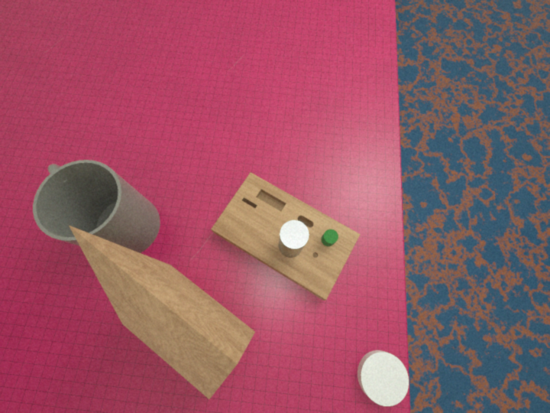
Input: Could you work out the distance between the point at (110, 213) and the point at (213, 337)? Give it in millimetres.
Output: 276
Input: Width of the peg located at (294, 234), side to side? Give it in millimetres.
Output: 29
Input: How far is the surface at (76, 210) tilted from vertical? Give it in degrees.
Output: 0
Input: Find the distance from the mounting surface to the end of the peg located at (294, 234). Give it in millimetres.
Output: 60
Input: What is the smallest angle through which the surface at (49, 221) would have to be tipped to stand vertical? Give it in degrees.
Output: 0
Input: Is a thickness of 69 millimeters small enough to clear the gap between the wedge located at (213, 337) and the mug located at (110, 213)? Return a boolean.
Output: false
